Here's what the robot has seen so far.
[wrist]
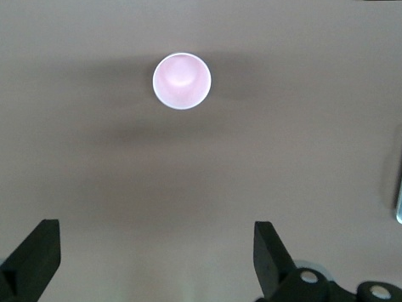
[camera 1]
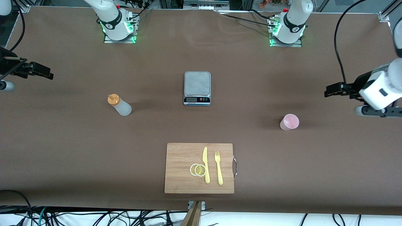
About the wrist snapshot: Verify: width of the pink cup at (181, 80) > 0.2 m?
no

